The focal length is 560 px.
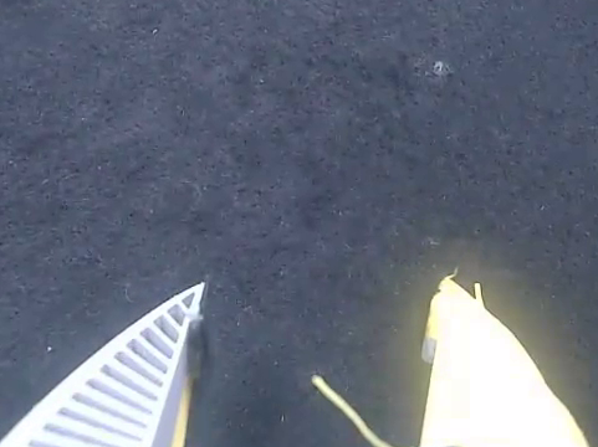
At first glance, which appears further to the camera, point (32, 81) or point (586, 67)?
point (586, 67)

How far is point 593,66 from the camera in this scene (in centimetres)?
28.9

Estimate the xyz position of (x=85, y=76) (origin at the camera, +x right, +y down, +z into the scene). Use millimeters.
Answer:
(-76, -53, 199)

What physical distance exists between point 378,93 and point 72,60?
12.1 centimetres

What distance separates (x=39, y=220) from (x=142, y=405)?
10.1cm

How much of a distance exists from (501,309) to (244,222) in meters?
0.101

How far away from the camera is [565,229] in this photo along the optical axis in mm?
239

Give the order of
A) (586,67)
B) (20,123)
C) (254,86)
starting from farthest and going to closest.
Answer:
(586,67)
(254,86)
(20,123)

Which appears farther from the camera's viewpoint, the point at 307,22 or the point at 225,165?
the point at 307,22

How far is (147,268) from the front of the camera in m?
0.177

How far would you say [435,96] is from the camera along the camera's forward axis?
24.8cm

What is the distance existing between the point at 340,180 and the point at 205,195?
5.2cm

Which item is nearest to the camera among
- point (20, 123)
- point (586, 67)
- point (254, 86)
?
point (20, 123)

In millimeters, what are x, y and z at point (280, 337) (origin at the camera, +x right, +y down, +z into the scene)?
(-6, 37, 183)

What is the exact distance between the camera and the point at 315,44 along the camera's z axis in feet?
0.784

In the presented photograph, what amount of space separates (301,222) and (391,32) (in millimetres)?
108

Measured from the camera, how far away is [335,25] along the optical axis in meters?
0.246

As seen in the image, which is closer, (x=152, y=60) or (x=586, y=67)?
(x=152, y=60)

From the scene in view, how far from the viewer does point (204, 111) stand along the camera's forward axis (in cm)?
20.8

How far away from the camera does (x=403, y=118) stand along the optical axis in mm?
237

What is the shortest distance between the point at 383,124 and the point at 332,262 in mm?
67

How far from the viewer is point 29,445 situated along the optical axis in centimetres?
8.4

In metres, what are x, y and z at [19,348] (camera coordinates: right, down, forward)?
(-0.079, 0.035, 0.158)
